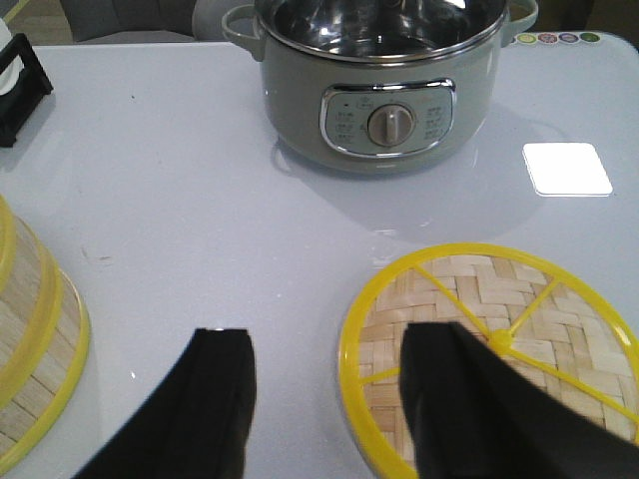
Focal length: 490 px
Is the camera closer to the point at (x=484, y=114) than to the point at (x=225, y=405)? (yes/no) No
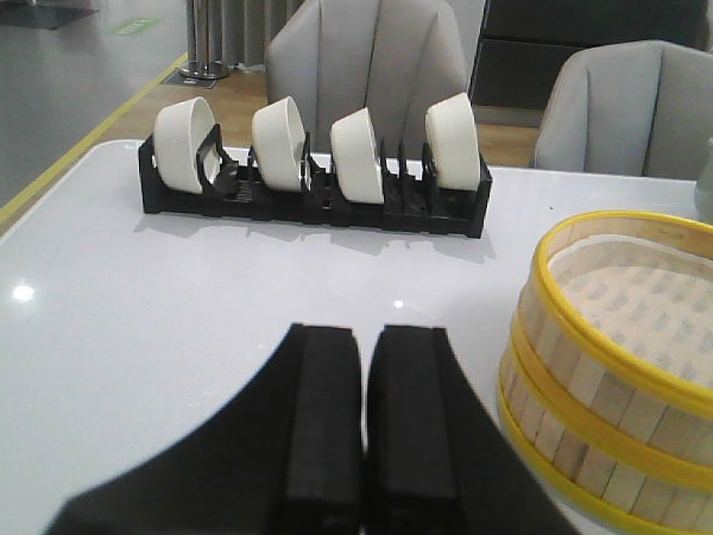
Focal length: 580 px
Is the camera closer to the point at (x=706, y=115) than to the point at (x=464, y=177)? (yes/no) No
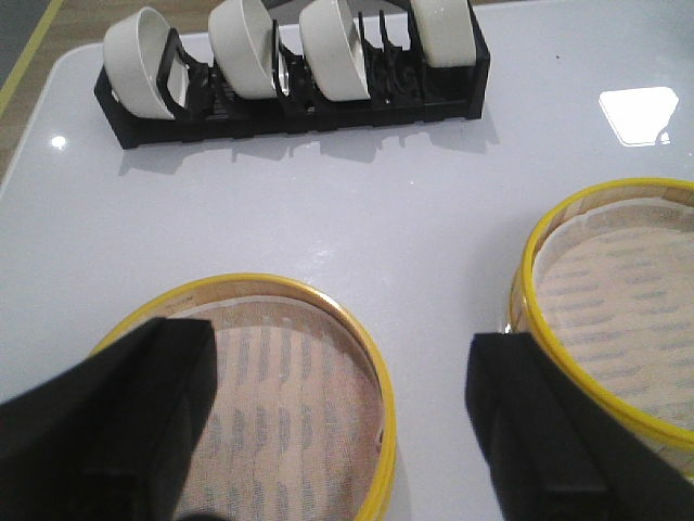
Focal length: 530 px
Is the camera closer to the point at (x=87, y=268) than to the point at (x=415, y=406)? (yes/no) No
